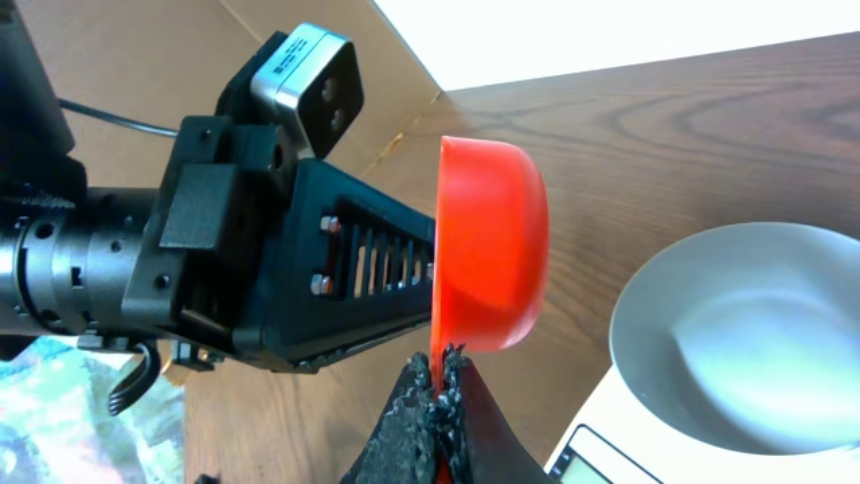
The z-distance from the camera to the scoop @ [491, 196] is 11.4 centimetres.
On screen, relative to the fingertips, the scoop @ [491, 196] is higher.
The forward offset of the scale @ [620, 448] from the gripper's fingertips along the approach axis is 10.9 centimetres.
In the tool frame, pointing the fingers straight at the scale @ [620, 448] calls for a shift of 11.3 centimetres right and 14.6 centimetres down.
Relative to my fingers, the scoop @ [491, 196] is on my right.
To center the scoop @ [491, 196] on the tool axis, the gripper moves 1.7 centimetres right and 3.4 centimetres up.
